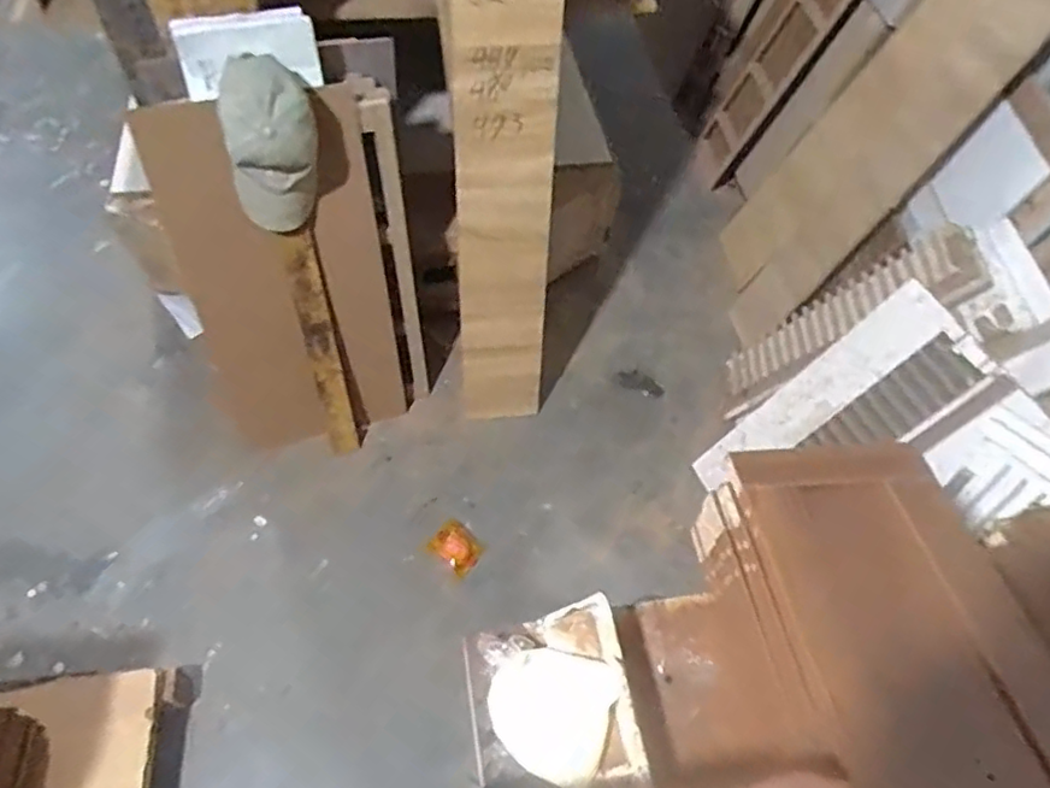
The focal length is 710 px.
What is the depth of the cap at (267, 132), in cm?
119.9
